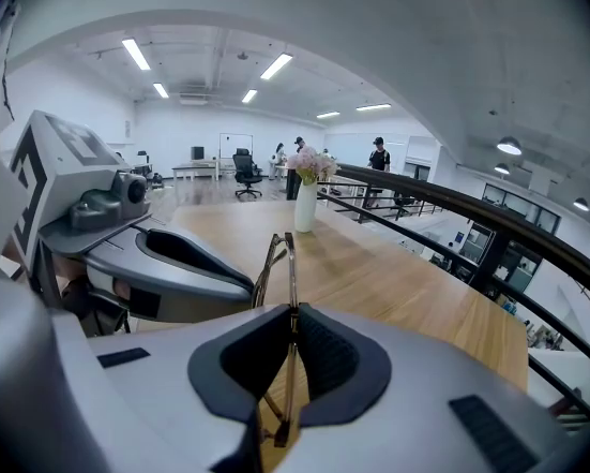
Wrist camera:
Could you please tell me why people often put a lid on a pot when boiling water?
A lid traps heat and steam, so the water boils faster and less energy is used.
Estimate the distance from the camera to the point at (x=339, y=102). (Unit: metres) Just the number.
4.21
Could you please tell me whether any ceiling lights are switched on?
Yes, several are on.
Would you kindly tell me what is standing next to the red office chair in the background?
The office chair in the background is actually black, not red, and there are desks near it.
In three-dimensional space, how far apart are the black railing at (x=435, y=201) and the point at (x=286, y=84)? (Unit: metres) Just the number.
5.21
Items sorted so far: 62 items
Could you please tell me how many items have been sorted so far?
62 items
Compute the norm of the vector from the point at (x=318, y=144) to the point at (x=250, y=121). (Unit: metres) Just the number.
2.64
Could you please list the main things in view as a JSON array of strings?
["wooden table", "vase", "flowers", "glasses", "grippers", "railing", "office chair", "people", "desks", "ceiling lights"]
Where along the depth axis is the point at (x=286, y=84), counting from the camera? (Unit: metres) Just the number.
3.49
